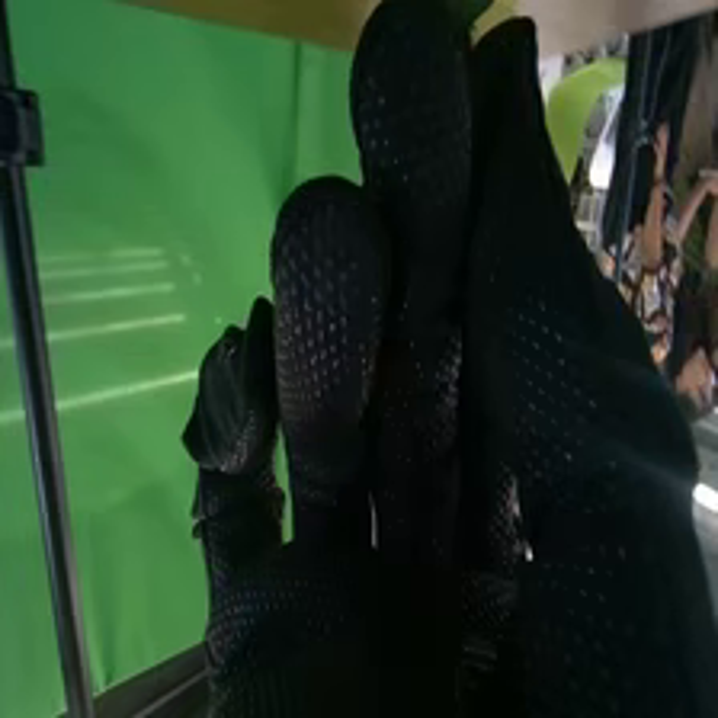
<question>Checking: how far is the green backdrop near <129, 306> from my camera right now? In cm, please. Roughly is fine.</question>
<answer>101 centimetres.</answer>
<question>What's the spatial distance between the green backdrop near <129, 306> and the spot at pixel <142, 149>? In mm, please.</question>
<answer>247 millimetres.</answer>
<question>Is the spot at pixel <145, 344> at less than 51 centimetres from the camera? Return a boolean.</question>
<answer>False</answer>
